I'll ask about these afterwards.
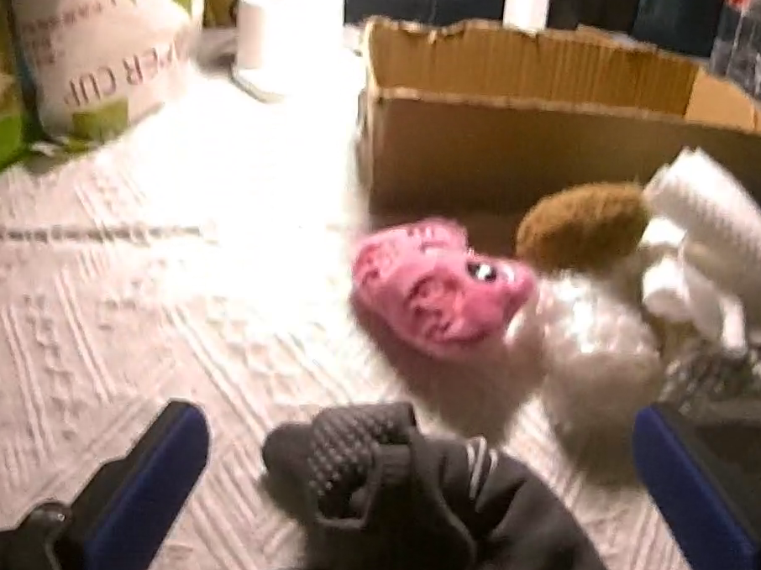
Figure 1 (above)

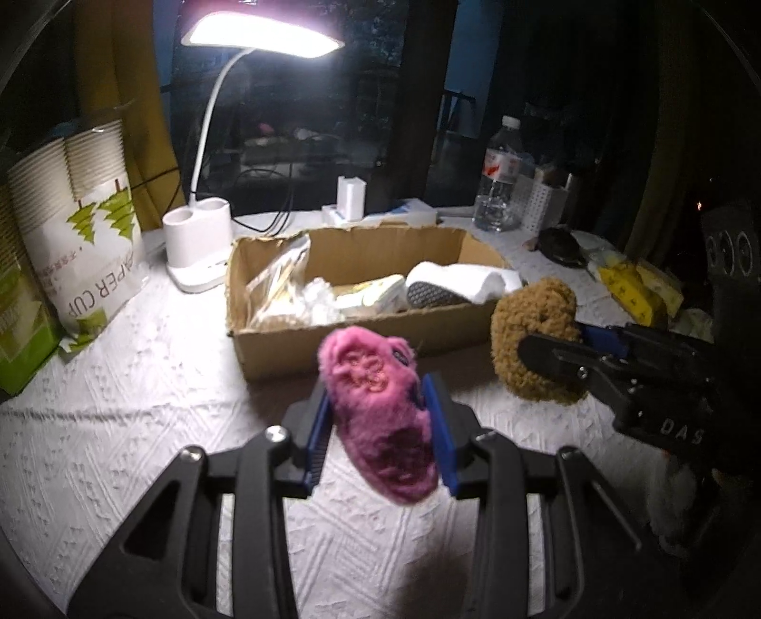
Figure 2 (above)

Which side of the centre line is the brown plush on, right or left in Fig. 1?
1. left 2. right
2
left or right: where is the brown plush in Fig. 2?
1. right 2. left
1
